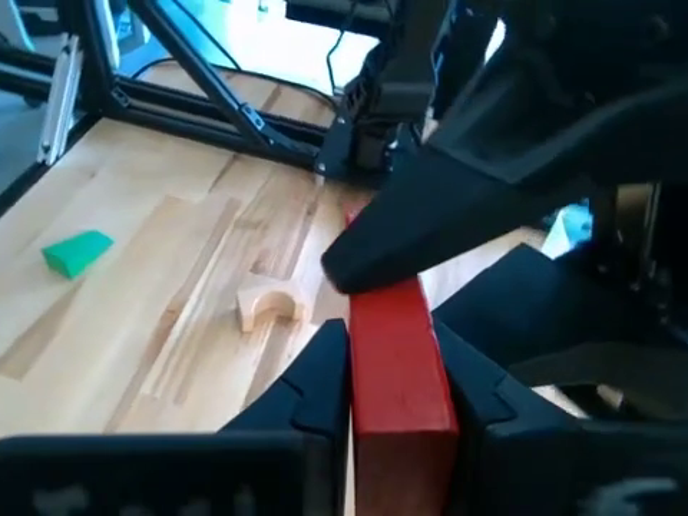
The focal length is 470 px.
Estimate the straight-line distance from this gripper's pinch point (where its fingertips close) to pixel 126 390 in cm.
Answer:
35.4

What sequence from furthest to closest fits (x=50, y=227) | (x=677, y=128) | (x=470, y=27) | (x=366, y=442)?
(x=470, y=27) → (x=50, y=227) → (x=677, y=128) → (x=366, y=442)

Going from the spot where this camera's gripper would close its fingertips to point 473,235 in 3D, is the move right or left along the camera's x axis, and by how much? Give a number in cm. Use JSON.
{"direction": "right", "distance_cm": 1.8}

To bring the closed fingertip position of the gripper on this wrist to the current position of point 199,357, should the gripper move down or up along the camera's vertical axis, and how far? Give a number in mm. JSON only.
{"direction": "down", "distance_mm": 72}

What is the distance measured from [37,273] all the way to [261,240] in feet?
0.736

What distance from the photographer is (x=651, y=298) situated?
133 millimetres

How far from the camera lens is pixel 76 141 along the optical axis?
1.883 ft

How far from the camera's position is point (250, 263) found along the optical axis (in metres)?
0.496

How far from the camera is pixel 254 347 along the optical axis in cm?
43.4

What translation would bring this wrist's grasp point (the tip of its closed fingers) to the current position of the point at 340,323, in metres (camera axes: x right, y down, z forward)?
(-0.009, -0.004, -0.006)

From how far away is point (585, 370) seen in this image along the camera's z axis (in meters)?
0.120

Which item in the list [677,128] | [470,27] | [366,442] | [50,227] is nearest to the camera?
[366,442]

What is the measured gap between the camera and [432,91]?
508 mm

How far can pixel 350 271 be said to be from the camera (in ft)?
0.311

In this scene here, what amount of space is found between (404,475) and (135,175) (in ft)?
1.851

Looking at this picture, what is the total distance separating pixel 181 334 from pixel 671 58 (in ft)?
1.360

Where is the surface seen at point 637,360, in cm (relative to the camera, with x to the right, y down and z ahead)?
(7.5, 2.6, 12.0)

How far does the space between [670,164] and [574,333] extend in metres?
0.048

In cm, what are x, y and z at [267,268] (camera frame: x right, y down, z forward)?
(-8.3, 1.2, 49.5)

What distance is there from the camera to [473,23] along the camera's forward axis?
0.798m

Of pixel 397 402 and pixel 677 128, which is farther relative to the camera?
pixel 677 128

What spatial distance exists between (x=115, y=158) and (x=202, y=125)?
118mm

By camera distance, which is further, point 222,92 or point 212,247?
point 222,92

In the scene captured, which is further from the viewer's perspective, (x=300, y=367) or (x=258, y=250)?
(x=258, y=250)

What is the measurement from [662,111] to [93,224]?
0.524 meters

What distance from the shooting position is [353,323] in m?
0.088

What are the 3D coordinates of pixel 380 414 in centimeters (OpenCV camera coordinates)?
(0.5, 2.3, 6.9)
